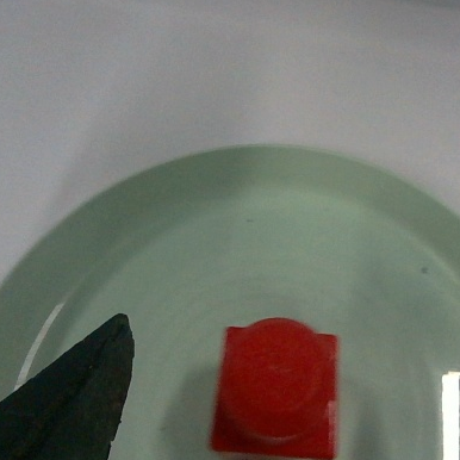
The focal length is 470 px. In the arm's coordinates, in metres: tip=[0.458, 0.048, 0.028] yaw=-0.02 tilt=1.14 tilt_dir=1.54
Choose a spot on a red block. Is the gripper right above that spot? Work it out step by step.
Red block: pixel (274, 391)
Going straight down, the gripper lands at: (328, 337)
Offset right in the picture ≈ -0.011 m
Offset up in the picture ≈ -0.012 m
Picture right, in the arm's axes = (cos(yaw), sin(yaw)) = (cos(-0.02), sin(-0.02)) = (1.000, -0.020)
Picture up, in the arm's axes = (-sin(yaw), cos(yaw)) = (0.020, 1.000)
Move = offset right * picture right + offset up * picture up = -0.011 * (1.000, -0.020) + (-0.012) * (0.020, 1.000) = (-0.011, -0.012) m
New position = tip + move = (0.458, 0.048) + (-0.011, -0.012) = (0.447, 0.036) m
Length of the move = sqrt((-0.011)^2 + (-0.012)^2) = 0.016 m
Lined up (within 0.02 m)? 0.016 < 0.02, so yes
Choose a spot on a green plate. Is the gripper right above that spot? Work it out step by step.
Green plate: pixel (137, 261)
Going straight down, the gripper lands at: (328, 337)
Offset right in the picture ≈ -0.062 m
Offset up in the picture ≈ 0.045 m
Picture right, in the arm's axes = (cos(yaw), sin(yaw)) = (cos(-0.02), sin(-0.02)) = (1.000, -0.020)
Picture up, in the arm's axes = (-sin(yaw), cos(yaw)) = (0.020, 1.000)
Move = offset right * picture right + offset up * picture up = -0.062 * (1.000, -0.020) + 0.045 * (0.020, 1.000) = (-0.061, 0.046) m
New position = tip + move = (0.458, 0.048) + (-0.061, 0.046) = (0.397, 0.094) m
Length of the move = sqrt((-0.061)^2 + 0.046^2) = 0.076 m
Lined up (within 0.02 m)? 0.076 >= 0.02, so no
